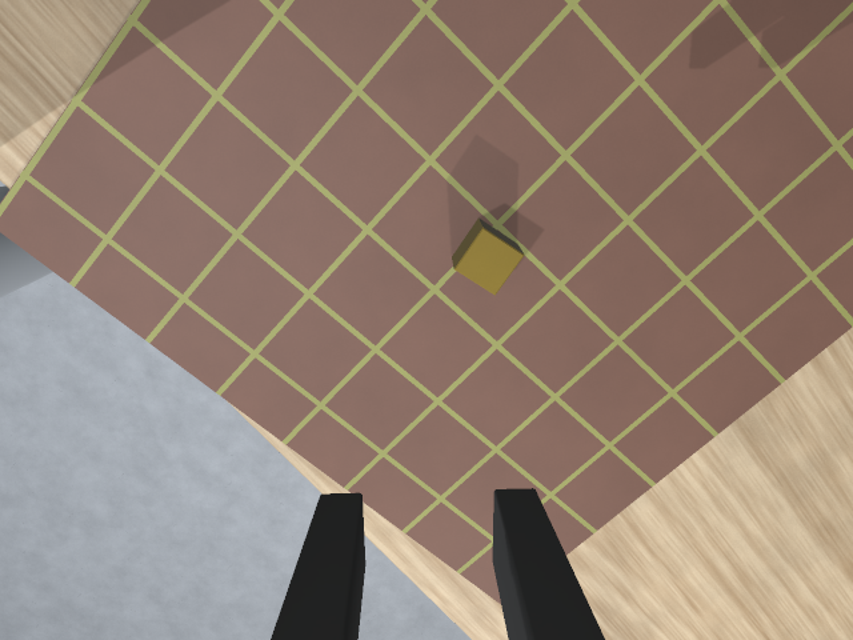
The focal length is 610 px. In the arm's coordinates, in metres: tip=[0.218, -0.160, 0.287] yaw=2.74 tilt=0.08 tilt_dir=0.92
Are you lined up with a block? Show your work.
Block: at (487, 256)
Spot straight below the gripper: (422, 227)
Offset right in the picture ≈ 0.030 m
Offset up in the picture ≈ -0.009 m
Picture right, in the arm's axes = (cos(yaw), sin(yaw)) = (cos(2.74), sin(2.74)) = (-0.920, 0.391)
Picture up, in the arm's axes = (-sin(yaw), cos(yaw)) = (-0.391, -0.920)
Move = offset right · picture right + offset up · picture up = 0.030 · (-0.920, 0.391) + (-0.009) · (-0.391, -0.920) = (-0.024, 0.020) m
Target = tip + move = (0.218, -0.160) + (-0.024, 0.020) = (0.194, -0.140) m
Distance to move = √((-0.024)² + 0.020²) = 0.031 m
Lined up (within 0.02 m)? 0.031 ≥ 0.02, so no
